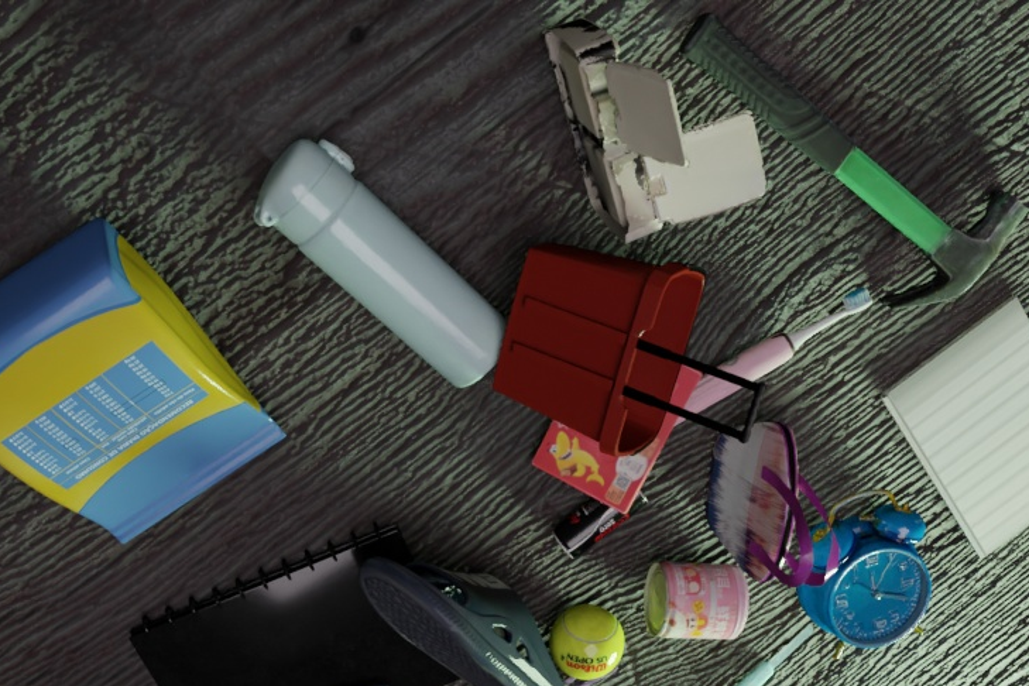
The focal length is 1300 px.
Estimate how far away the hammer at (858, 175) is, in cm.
101.2
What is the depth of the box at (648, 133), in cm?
89.6
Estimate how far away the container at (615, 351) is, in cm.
95.2
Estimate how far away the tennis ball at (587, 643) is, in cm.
112.2
